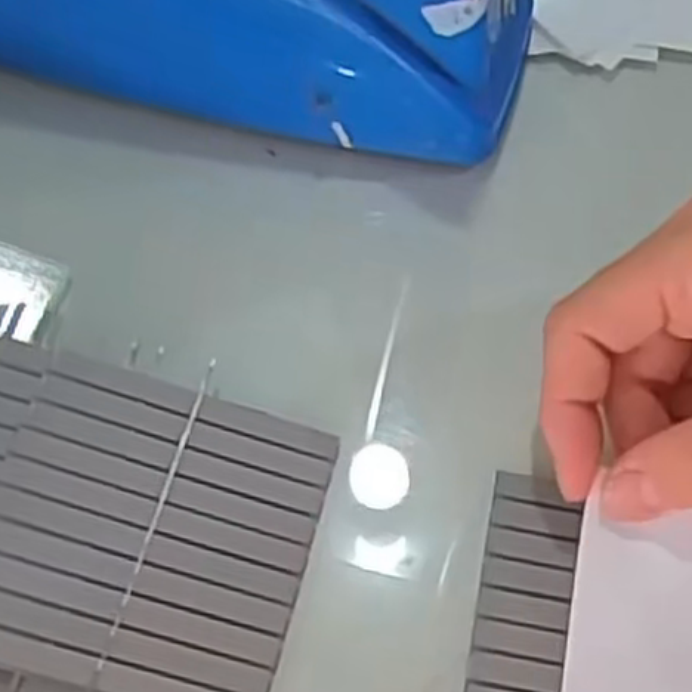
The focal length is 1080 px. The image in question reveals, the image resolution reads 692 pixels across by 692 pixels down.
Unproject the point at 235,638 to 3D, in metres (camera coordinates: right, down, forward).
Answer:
(-0.026, 0.071, 0.270)

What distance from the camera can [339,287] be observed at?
0.32 metres

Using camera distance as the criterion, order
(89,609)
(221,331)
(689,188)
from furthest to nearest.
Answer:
(689,188)
(221,331)
(89,609)

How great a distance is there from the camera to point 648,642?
0.26 metres

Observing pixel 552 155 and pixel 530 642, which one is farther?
pixel 552 155

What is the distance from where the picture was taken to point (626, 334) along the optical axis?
0.840 ft

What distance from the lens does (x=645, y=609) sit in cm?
26.2

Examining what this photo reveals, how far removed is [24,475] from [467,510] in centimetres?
11.2

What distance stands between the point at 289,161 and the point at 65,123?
0.07m

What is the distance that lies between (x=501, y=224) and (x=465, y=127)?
32mm

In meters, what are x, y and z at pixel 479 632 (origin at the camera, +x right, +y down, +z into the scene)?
(0.034, 0.071, 0.269)

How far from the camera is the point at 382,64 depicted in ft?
1.02

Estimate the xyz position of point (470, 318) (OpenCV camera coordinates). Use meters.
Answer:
(0.037, -0.008, 0.316)

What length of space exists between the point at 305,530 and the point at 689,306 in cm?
11.3

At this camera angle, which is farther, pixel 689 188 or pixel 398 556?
pixel 689 188

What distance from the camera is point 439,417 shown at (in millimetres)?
297

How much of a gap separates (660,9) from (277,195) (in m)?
0.15

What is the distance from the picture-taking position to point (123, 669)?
263 millimetres

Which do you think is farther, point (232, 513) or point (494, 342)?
point (494, 342)

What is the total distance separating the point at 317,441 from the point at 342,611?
46 mm

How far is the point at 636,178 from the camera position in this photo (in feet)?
1.12

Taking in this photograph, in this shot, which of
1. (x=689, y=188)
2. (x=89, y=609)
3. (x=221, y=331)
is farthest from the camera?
(x=689, y=188)

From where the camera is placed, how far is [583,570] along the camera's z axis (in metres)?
0.27
